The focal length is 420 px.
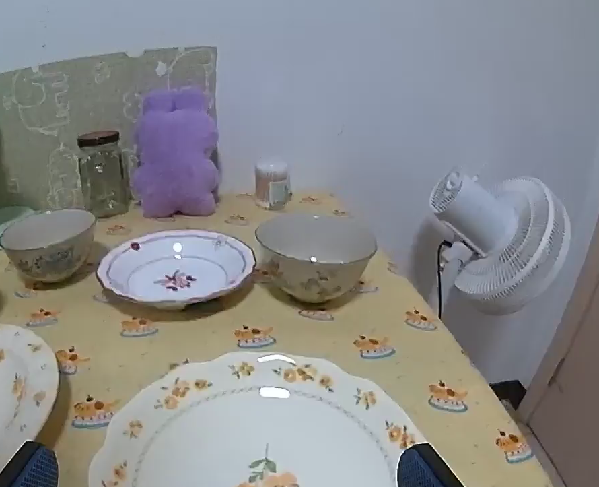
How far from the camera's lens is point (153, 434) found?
0.800 ft

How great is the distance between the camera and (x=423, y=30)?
0.733 metres

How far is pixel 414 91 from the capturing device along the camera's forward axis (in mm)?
780

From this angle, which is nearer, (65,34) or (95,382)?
(95,382)

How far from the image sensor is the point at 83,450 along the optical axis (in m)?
0.239

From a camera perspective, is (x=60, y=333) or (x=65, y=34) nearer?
(x=60, y=333)

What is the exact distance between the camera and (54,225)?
0.478 meters

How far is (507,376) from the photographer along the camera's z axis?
4.140 feet

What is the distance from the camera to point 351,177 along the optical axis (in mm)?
824

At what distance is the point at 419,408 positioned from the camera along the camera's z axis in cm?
31.7

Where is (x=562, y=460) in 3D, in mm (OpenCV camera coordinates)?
(894, 618, 1009)

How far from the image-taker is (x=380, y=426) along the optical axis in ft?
0.876

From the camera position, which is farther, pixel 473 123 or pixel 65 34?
pixel 473 123

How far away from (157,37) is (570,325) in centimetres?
129.7

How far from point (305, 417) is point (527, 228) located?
598 mm

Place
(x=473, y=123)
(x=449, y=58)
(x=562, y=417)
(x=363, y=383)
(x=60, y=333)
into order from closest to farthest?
(x=363, y=383)
(x=60, y=333)
(x=449, y=58)
(x=473, y=123)
(x=562, y=417)

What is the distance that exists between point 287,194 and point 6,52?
22.71 inches

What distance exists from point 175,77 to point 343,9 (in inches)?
12.98

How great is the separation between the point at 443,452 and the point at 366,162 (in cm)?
62.9

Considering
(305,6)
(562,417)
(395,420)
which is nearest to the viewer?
(395,420)

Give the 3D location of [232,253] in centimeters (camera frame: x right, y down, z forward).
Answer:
(-7.9, 1.2, 48.9)

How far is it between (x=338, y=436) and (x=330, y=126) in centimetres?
61.8

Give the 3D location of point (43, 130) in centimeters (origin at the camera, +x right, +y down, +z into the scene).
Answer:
(-44.5, -22.9, 63.2)
